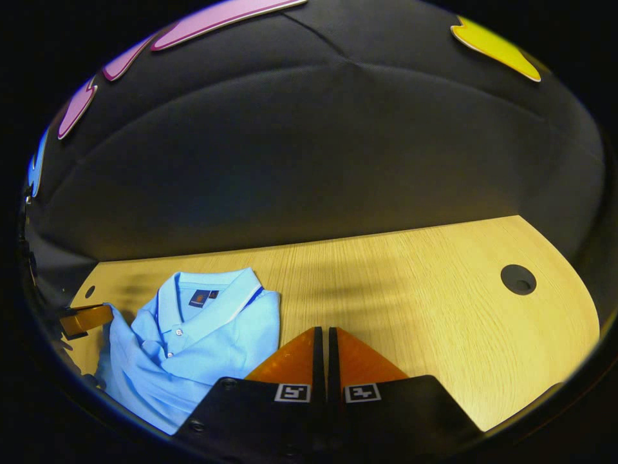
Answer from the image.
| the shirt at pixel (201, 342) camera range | 16.8 centimeters. |
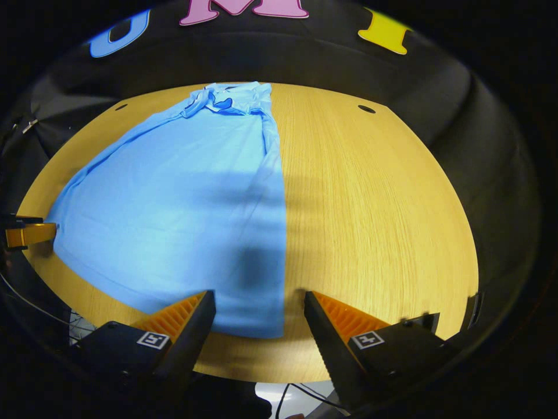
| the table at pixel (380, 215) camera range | 19.0 centimeters. |
